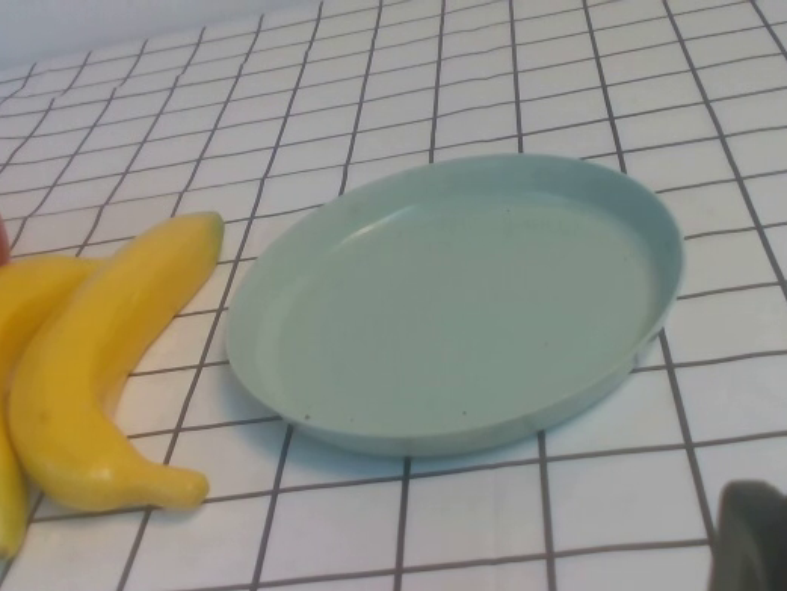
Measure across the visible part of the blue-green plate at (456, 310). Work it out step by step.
Real size: about 19.5 cm
Edges: (230, 363), (683, 250)
Size in the image = sqrt((683 - 230)^2 + (363 - 250)^2) = 467 px
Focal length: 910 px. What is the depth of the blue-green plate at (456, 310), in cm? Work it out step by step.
Distance = focal length * real size / size in the image = 910 * 19.5 / 467 = 38.0 cm
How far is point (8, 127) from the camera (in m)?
0.70
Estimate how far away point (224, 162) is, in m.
0.58
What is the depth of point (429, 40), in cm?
66.0
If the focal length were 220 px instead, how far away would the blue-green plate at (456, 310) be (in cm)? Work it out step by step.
Distance = focal length * real size / size in the image = 220 * 19.5 / 467 = 9.2 cm
